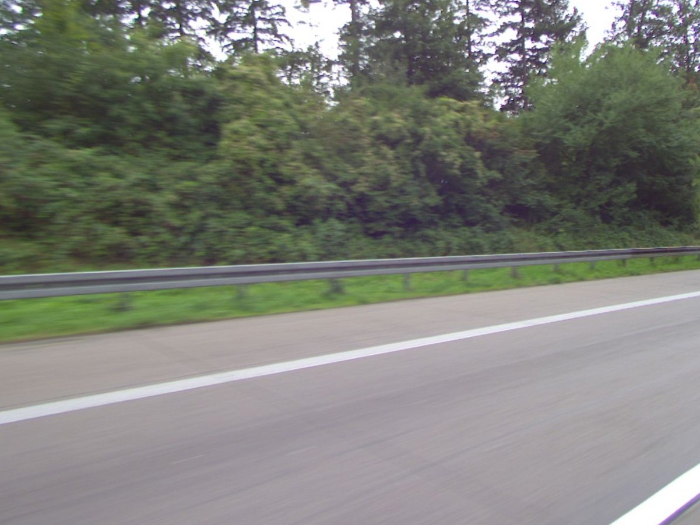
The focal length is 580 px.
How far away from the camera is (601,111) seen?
2237 cm

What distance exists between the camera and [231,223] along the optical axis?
1418cm

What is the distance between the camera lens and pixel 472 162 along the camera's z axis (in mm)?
19028

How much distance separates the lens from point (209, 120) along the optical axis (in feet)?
53.4

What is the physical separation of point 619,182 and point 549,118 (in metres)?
6.64

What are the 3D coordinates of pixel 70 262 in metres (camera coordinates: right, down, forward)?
(-5.53, -0.01, 11.54)

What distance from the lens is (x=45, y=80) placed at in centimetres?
1514

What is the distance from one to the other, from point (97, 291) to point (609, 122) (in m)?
20.7

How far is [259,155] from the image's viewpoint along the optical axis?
50.2 ft

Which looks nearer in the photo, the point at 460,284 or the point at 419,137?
the point at 460,284

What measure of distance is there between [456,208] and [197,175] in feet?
31.7

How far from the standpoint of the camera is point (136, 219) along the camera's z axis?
13.1 m

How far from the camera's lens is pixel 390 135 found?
1747cm

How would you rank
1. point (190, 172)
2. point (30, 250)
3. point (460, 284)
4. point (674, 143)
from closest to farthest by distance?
point (30, 250) → point (460, 284) → point (190, 172) → point (674, 143)

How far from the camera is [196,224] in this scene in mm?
13601

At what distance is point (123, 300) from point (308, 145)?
8.26m

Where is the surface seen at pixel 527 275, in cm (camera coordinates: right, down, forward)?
(465, 32, 1513)

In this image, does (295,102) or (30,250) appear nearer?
(30,250)

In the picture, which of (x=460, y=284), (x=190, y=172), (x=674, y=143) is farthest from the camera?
(x=674, y=143)

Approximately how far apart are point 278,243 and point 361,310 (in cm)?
523

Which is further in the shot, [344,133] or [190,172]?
[344,133]

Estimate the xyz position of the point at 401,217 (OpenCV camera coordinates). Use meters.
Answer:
(1.64, -1.38, 18.06)

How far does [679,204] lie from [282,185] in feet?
90.5
